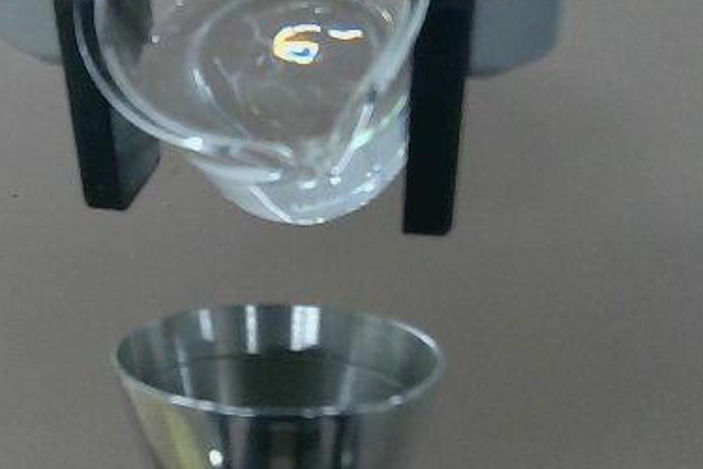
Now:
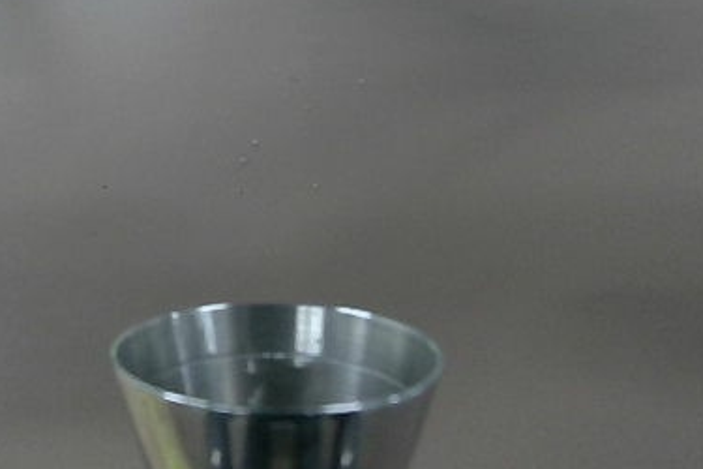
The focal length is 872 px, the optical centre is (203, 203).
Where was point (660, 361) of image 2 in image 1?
[636, 428]
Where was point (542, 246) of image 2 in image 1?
[505, 279]
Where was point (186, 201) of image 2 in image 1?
[108, 215]
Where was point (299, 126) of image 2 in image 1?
hidden
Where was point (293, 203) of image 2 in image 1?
[229, 220]
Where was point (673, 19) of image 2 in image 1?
[647, 5]
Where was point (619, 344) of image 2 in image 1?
[590, 406]
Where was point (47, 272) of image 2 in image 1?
out of view
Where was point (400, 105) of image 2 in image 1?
hidden
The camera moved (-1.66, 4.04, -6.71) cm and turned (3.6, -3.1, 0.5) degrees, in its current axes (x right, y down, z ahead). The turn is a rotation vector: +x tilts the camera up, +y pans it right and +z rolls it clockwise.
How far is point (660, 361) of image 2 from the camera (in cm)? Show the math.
Match in image 1: (636, 428)
Lens distortion: small
Corrected for the turn = (636, 428) rotated by (-3.6, 3.1, -0.5) degrees = (708, 491)
Parallax in y = 491 - 361 = 130 px
Pixels from centre = 491 - 203 = 288 px
Depth = (focal length * move down - pixels from centre * move ahead) / parallax = (872 * 4.04 - 288 * (-6.71)) / 130 = (3522.88 - (-1932.48)) / 130 = 5455.36 / 130 = 42.0 cm
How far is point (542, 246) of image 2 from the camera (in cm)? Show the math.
Match in image 1: (505, 279)
Lens distortion: small
Corrected for the turn = (505, 279) rotated by (-3.6, 3.1, -0.5) degrees = (562, 334)
Parallax in y = 334 - 246 = 88 px
Pixels from centre = 334 - 203 = 131 px
Depth = (focal length * move down - pixels from centre * move ahead) / parallax = (872 * 4.04 - 131 * (-6.71)) / 88 = (3522.88 - (-879.01)) / 88 = 4401.89 / 88 = 50.0 cm
